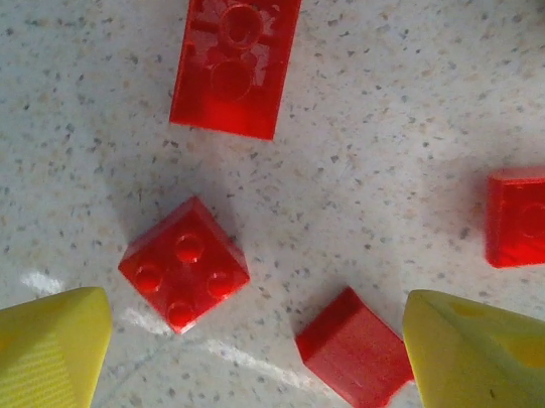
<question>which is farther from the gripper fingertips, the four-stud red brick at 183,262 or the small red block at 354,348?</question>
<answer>The small red block.</answer>
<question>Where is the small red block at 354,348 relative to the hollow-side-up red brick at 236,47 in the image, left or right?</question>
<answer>Right.</answer>
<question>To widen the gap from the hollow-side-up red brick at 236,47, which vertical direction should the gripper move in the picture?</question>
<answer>Down.</answer>
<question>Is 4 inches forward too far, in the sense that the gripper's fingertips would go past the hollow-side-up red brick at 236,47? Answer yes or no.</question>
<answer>Yes.</answer>
